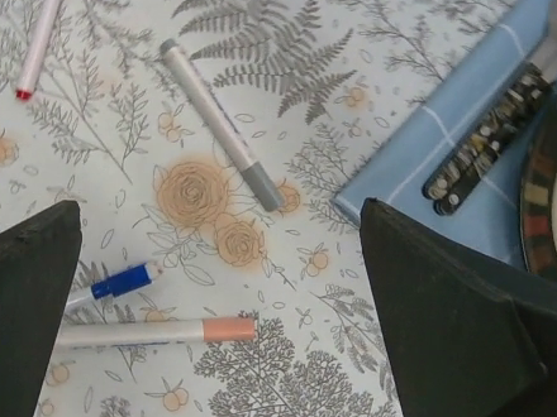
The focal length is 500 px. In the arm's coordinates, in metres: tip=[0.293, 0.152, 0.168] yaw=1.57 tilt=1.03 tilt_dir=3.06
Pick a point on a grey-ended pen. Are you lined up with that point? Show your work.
Grey-ended pen: pixel (222, 124)
Spot straight below the gripper: (188, 217)
Gap right in the image ≈ 0.019 m
Gap up in the image ≈ 0.057 m
Image right, in the arm's axes = (cos(yaw), sin(yaw)) = (cos(1.57), sin(1.57)) = (0.001, 1.000)
Image up, in the arm's axes = (-sin(yaw), cos(yaw)) = (-1.000, 0.001)
Move = gap right · image right + gap up · image up = 0.019 · (0.001, 1.000) + 0.057 · (-1.000, 0.001) = (-0.057, 0.019) m
Target = tip + move = (0.293, 0.152) + (-0.057, 0.019) = (0.236, 0.171) m
Length of the move = √((-0.057)² + 0.019²) = 0.060 m
Lined up (within 0.02 m)? 0.060 ≥ 0.02, so no
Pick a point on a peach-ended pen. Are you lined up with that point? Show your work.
Peach-ended pen: pixel (155, 332)
Spot straight below the gripper: (188, 217)
Gap right in the image ≈ -0.019 m
Gap up in the image ≈ -0.065 m
Image right, in the arm's axes = (cos(yaw), sin(yaw)) = (cos(1.57), sin(1.57)) = (0.001, 1.000)
Image up, in the arm's axes = (-sin(yaw), cos(yaw)) = (-1.000, 0.001)
Move = gap right · image right + gap up · image up = -0.019 · (0.001, 1.000) + (-0.065) · (-1.000, 0.001) = (0.065, -0.019) m
Target = tip + move = (0.293, 0.152) + (0.065, -0.019) = (0.358, 0.133) m
Length of the move = √(0.065² + (-0.019)²) = 0.068 m
Lined up (within 0.02 m)? 0.068 ≥ 0.02, so no
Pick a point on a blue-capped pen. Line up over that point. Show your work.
Blue-capped pen: pixel (119, 282)
Spot straight below the gripper: (188, 217)
Gap right in the image ≈ -0.039 m
Gap up in the image ≈ -0.037 m
Image right, in the arm's axes = (cos(yaw), sin(yaw)) = (cos(1.57), sin(1.57)) = (0.001, 1.000)
Image up, in the arm's axes = (-sin(yaw), cos(yaw)) = (-1.000, 0.001)
Move = gap right · image right + gap up · image up = -0.039 · (0.001, 1.000) + (-0.037) · (-1.000, 0.001) = (0.037, -0.039) m
Target = tip + move = (0.293, 0.152) + (0.037, -0.039) = (0.330, 0.113) m
Length of the move = √(0.037² + (-0.039)²) = 0.054 m
Lined up to begin with (within 0.02 m)? 0.054 ≥ 0.02, so no
